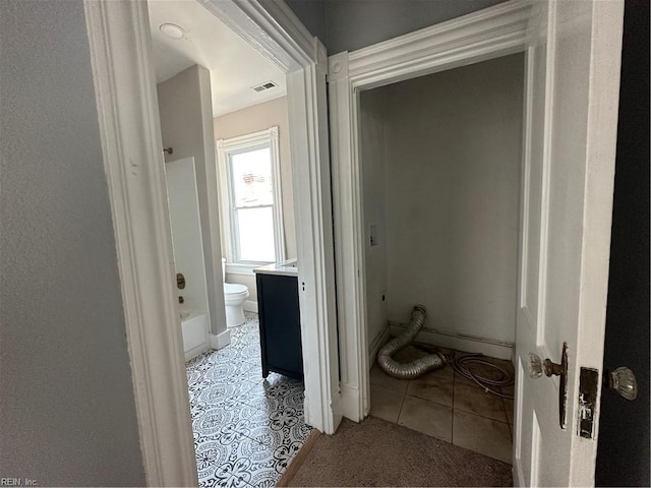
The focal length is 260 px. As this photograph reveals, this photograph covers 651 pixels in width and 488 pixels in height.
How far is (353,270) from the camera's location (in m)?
1.46

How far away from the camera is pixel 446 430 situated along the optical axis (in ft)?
4.93

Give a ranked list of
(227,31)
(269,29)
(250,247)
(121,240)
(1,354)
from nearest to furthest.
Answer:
(1,354), (121,240), (269,29), (227,31), (250,247)

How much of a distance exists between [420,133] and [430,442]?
2281 mm

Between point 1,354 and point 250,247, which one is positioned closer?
point 1,354

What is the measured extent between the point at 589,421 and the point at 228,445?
1.66 meters

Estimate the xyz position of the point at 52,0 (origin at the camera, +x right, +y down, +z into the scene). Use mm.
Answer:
(-476, -425, 447)

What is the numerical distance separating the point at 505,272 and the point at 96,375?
8.16ft

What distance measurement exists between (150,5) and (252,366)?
2.64 meters

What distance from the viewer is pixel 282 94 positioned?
2.94 metres

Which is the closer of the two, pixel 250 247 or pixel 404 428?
pixel 404 428

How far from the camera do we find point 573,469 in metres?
0.43

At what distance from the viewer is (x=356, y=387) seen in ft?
5.10

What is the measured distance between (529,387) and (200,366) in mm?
2345

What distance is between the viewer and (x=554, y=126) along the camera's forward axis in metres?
0.61

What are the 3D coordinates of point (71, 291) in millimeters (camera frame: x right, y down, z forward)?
(-468, 87, 473)

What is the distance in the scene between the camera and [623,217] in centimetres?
62

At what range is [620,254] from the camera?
24.7 inches

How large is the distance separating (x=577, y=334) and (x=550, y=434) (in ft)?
1.15

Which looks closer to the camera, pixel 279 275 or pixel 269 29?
pixel 269 29

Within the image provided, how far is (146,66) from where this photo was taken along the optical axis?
0.55 m

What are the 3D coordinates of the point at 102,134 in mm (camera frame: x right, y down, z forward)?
(-441, -216, 506)

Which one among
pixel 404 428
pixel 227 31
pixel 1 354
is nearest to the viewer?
pixel 1 354
